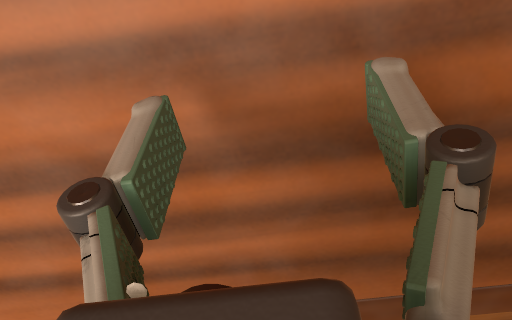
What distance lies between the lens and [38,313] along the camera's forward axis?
0.304 metres

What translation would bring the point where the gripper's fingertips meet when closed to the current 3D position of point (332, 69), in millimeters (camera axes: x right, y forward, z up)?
(28, 34, 25)

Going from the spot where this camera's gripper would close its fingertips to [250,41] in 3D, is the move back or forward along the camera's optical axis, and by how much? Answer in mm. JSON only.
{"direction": "forward", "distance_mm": 28}

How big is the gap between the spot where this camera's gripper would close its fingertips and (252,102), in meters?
0.047

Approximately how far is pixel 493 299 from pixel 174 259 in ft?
0.672

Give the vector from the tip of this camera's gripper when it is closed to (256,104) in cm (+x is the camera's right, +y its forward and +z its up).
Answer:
(-0.5, 4.5, 1.1)

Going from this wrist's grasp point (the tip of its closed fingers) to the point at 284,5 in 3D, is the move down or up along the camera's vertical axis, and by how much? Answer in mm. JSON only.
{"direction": "up", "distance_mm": 47}

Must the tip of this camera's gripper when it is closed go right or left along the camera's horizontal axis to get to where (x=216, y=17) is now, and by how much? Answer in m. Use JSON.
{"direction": "left", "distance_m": 0.021}

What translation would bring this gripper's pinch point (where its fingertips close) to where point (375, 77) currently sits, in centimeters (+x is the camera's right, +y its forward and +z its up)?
(3.4, -1.5, 1.2)

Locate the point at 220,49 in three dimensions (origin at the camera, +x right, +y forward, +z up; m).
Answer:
(-0.015, 0.187, 0.047)

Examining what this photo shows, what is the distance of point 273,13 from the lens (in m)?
0.178

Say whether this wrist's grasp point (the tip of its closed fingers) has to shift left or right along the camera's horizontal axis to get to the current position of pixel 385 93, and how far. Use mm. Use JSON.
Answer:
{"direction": "right", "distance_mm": 34}

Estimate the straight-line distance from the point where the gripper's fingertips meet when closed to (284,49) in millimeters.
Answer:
44

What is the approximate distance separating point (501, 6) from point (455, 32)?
0.061ft

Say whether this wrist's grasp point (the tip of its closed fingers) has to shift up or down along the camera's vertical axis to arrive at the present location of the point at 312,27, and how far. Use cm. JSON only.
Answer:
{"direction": "up", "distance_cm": 4.0}

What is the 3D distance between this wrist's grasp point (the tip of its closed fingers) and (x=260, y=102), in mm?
46

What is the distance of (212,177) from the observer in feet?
0.752

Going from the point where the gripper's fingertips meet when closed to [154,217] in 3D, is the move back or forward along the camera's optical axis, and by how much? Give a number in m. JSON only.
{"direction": "back", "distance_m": 0.024}

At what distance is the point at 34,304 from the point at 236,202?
0.549ft

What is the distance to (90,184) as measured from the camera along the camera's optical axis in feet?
0.403
